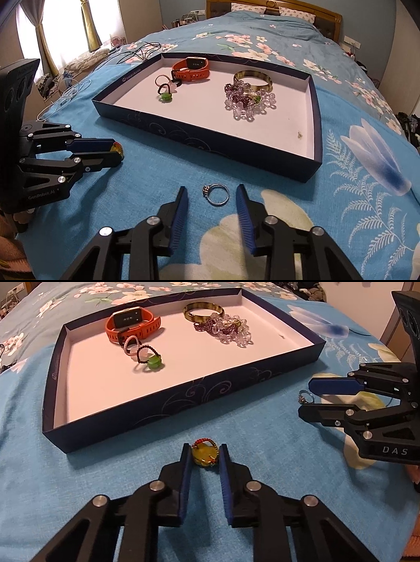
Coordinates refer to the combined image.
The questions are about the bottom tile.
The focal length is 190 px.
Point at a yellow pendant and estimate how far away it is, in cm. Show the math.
Pixel: (203, 456)
Endpoints: (205, 437), (205, 466)
Size in the image = 466 - 437 = 29 px
True size ≈ 2.0 cm
Distance = focal length · true size / size in the image = 190 · 2.0 / 29 = 13.1 cm
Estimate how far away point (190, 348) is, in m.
0.205
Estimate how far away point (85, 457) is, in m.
0.118
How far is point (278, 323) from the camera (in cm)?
24.9
